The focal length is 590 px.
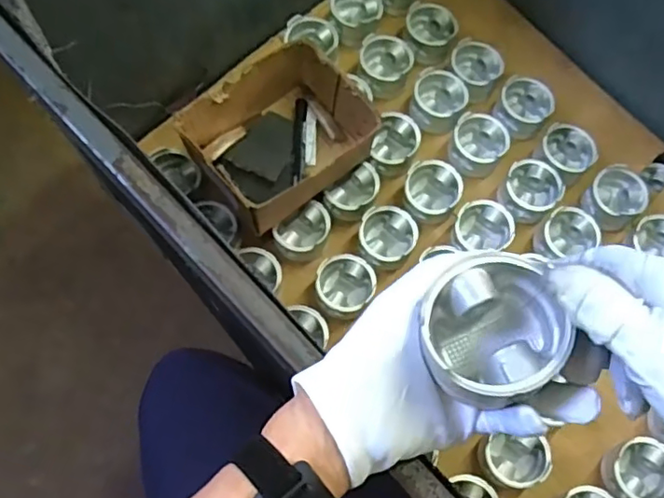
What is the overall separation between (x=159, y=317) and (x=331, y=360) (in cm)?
83.7

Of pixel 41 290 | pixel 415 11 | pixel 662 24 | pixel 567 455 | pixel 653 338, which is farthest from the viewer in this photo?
pixel 41 290

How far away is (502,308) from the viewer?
1.138 ft

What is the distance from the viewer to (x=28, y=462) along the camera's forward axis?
3.226ft

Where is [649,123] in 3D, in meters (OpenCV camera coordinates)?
(0.485, -0.189, 0.915)

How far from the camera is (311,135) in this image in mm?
828

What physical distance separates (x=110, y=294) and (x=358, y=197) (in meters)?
0.533

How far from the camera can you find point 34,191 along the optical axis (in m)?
1.179

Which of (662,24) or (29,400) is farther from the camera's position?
(29,400)

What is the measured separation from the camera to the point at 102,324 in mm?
1080

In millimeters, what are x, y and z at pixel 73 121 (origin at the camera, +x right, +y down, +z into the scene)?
(-181, -88, 433)

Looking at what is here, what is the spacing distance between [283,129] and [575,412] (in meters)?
0.623

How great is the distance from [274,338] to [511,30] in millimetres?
792

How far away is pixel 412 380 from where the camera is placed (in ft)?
1.063

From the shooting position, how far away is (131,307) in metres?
1.093

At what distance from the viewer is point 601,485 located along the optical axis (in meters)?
0.701

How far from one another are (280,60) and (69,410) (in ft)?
2.238

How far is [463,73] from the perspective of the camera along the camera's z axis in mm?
911

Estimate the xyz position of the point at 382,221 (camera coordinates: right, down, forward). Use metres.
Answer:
(0.071, -0.036, 0.828)

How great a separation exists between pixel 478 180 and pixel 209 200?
0.382 metres

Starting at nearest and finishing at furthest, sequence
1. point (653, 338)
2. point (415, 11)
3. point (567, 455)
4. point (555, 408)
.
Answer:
point (653, 338) < point (555, 408) < point (567, 455) < point (415, 11)

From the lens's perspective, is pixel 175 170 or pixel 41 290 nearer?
pixel 175 170
